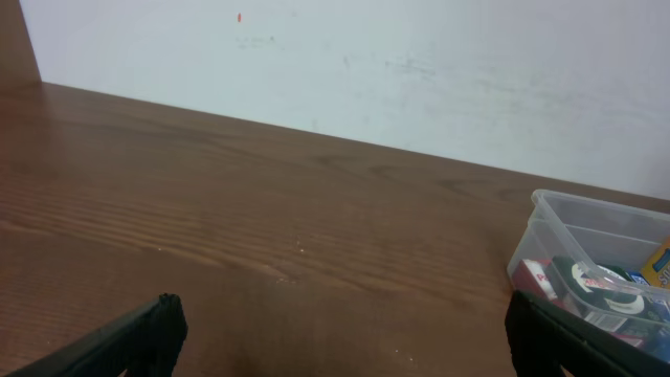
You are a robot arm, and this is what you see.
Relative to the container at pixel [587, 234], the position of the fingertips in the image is lower.
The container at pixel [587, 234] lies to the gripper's right.
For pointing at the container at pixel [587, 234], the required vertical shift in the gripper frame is down.
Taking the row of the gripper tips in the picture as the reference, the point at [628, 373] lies below it.
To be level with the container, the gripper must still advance 234 millimeters.
